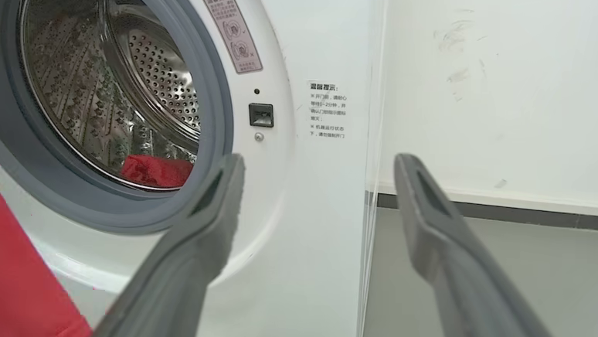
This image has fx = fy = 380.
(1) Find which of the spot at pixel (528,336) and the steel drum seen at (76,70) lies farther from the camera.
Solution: the steel drum seen at (76,70)
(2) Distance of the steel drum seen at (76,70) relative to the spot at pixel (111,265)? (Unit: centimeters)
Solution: about 33.7 centimetres
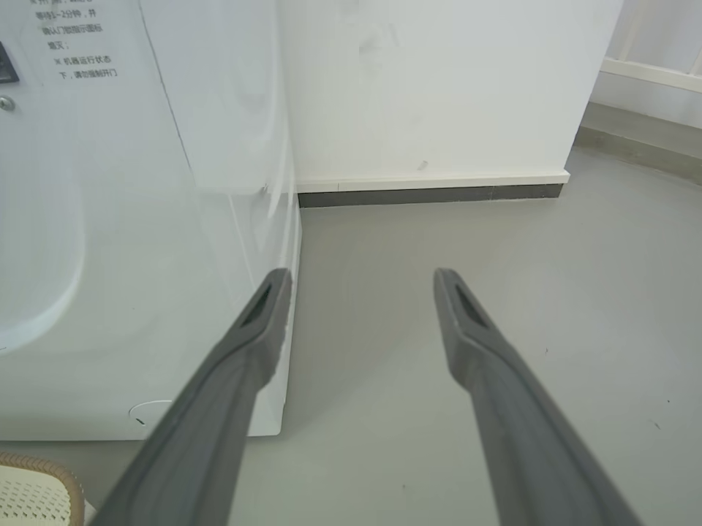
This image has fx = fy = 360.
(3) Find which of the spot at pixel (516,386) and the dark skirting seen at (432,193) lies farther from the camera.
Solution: the dark skirting seen at (432,193)
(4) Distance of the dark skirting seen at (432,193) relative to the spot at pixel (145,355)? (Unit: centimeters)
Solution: about 74.8 centimetres
